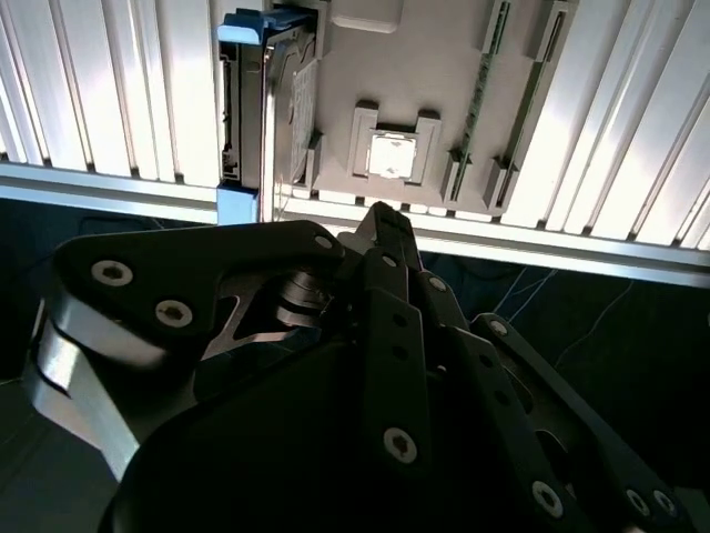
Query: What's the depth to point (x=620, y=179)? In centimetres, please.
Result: 35.3
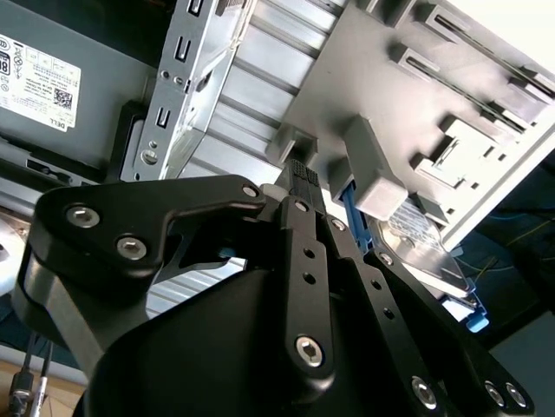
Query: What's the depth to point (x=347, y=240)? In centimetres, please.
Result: 12.0
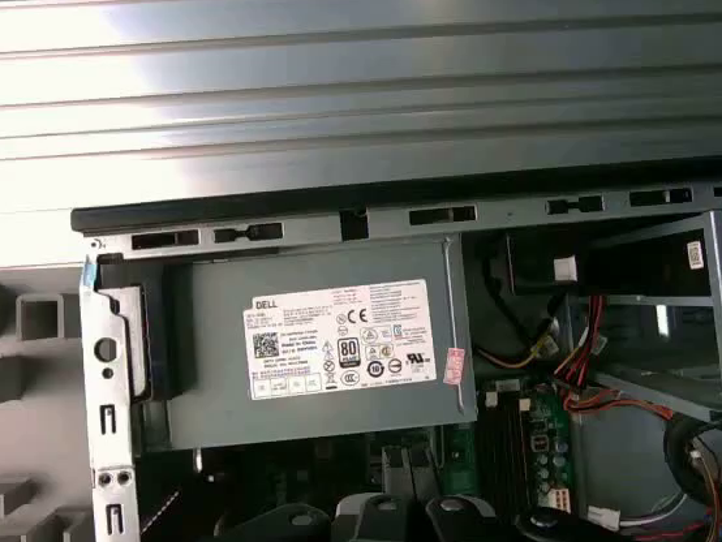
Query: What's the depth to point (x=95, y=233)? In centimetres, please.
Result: 20.6
